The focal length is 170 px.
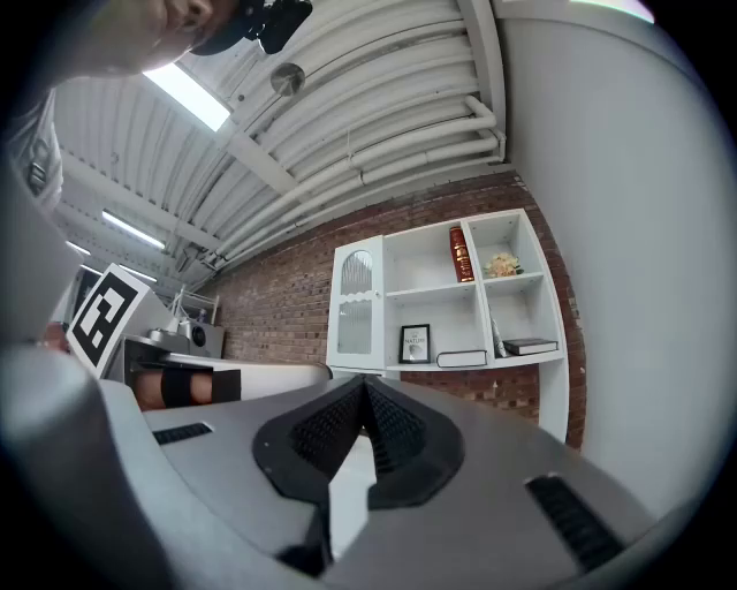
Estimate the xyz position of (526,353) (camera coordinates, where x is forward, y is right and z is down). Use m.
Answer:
(0.467, 0.551, 0.210)

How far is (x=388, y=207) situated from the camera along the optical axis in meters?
1.347

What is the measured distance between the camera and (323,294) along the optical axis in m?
1.373

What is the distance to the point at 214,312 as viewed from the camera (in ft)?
7.652

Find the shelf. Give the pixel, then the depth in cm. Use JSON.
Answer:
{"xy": [445, 295], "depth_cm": 75.4}

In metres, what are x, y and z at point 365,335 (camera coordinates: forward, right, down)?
(0.749, -0.014, 0.188)

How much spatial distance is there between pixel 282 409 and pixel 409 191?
61.60 inches

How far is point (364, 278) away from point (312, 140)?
52.26 inches

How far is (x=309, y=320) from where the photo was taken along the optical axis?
4.446ft

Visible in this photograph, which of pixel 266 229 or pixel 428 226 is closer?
pixel 428 226

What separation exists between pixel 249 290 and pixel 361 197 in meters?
1.808

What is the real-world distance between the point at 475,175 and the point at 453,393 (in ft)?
4.916

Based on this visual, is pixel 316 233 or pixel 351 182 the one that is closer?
pixel 351 182

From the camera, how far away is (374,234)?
1.321 meters

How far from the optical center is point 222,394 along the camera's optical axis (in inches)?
2.58

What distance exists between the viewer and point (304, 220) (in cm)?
158.7

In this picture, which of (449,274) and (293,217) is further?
(293,217)

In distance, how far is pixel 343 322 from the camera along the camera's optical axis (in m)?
0.823
